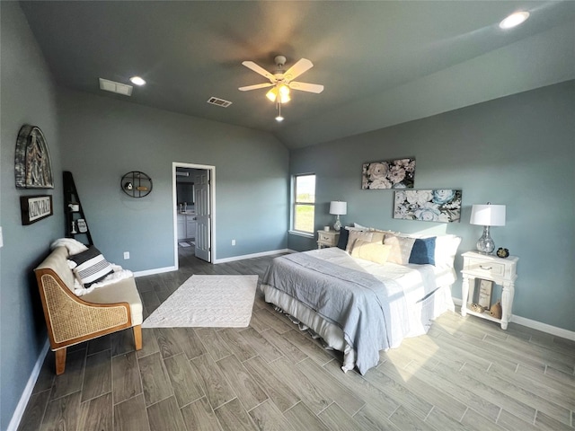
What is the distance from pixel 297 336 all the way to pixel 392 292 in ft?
3.49

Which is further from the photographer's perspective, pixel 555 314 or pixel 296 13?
pixel 555 314

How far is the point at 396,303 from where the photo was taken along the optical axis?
2.21 meters

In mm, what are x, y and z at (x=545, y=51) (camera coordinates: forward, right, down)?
(2186, 2445, -1552)

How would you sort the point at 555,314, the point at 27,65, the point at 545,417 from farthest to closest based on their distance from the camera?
the point at 555,314 → the point at 27,65 → the point at 545,417

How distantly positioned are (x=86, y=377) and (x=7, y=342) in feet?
2.26

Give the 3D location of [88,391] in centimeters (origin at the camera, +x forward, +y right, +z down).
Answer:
(170, -147, 130)

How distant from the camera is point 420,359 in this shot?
2092 mm

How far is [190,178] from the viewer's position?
24.4 feet

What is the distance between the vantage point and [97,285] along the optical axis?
2.38 meters

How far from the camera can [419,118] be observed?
343 cm

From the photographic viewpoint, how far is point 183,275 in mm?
4164

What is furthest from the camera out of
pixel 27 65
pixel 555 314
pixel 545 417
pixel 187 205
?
pixel 187 205

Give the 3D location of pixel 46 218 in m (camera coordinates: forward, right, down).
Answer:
(2.34, -2.45, 0.03)

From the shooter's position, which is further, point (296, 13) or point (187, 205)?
point (187, 205)

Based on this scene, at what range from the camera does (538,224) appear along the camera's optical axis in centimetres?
253

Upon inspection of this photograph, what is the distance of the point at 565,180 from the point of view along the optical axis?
238cm

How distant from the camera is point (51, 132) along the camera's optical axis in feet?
9.16

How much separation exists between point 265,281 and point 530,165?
3.37m

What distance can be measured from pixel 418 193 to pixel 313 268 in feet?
6.74

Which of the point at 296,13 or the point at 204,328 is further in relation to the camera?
the point at 204,328

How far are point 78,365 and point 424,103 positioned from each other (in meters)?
4.78

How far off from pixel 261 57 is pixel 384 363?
3230mm
